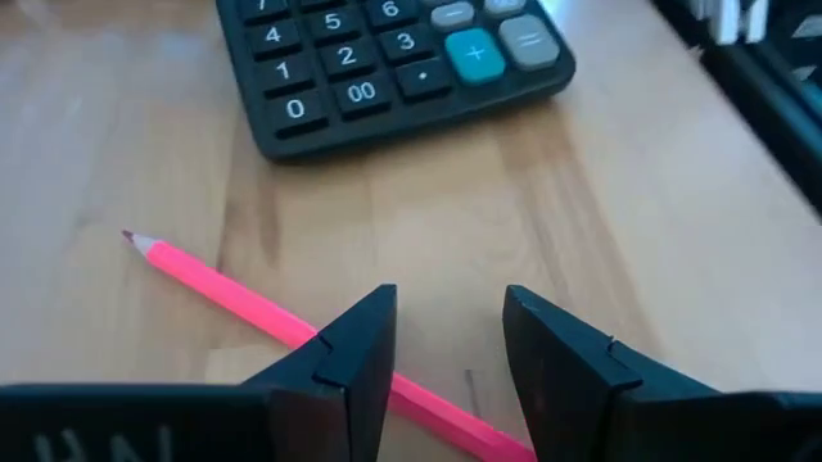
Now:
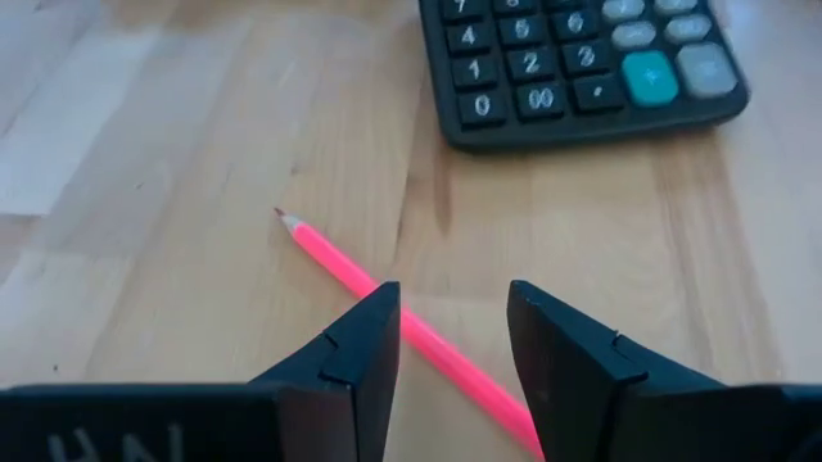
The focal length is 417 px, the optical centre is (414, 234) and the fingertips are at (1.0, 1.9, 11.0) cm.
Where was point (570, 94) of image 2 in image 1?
[395, 82]
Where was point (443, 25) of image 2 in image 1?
[243, 26]
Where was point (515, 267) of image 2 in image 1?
[362, 282]
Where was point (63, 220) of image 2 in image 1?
out of view
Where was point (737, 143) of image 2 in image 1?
[577, 111]
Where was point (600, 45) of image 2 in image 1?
[419, 28]
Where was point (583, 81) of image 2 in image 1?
[406, 67]
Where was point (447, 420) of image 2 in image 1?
out of view
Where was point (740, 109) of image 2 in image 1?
[570, 76]
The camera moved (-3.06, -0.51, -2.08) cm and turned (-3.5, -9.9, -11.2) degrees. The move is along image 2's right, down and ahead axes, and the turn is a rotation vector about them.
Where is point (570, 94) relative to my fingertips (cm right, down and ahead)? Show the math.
In image 1: (395, 82)
Lens distortion: small
Without the rotation = (395, 82) rotated by (3.5, 9.9, 11.2) degrees = (501, 57)
Parallax in x = 501 - 570 = -69 px
Pixels from centre = 501 - 414 = 87 px
Depth = (focal length * move right - pixels from centre * move ahead) / parallax = (417 * (-3.06) - 87 * (-2.08)) / (-69) = (-1276.02 - (-180.96)) / (-69) = -1095.06 / (-69) = 15.9 cm
Right of the camera = (x - centre x) * depth / focal length = (570 - 414) * 15.9 / 417 = 5.9 cm
Down from the camera = (y - centre y) * depth / focal length = (94 - 234) * 15.9 / 417 = -5.3 cm
Offset = (right, down, depth) - fingertips = (5.9, -5.3, 15.9) - (1.0, 1.9, 11.0) = (4.9, -7.2, 4.9) cm
Between the fingers? no
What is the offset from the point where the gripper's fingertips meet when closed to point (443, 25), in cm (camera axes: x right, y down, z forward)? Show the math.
In image 1: (243, 26)
Lens distortion: small
Without the rotation = (243, 26) rotated by (3.5, 9.9, 11.2) degrees = (362, -19)
Parallax in x = 362 - 443 = -81 px
Pixels from centre = 362 - 414 = -52 px
Depth = (focal length * move right - pixels from centre * move ahead) / parallax = (417 * (-3.06) - (-52) * (-2.08)) / (-81) = (-1276.02 - 108.16) / (-81) = -1384.18 / (-81) = 17.1 cm
Right of the camera = (x - centre x) * depth / focal length = (443 - 414) * 17.1 / 417 = 1.2 cm
Down from the camera = (y - centre y) * depth / focal length = (25 - 234) * 17.1 / 417 = -8.6 cm
Offset = (right, down, depth) - fingertips = (1.2, -8.6, 17.1) - (1.0, 1.9, 11.0) = (0.2, -10.5, 6.1) cm
Between the fingers? no
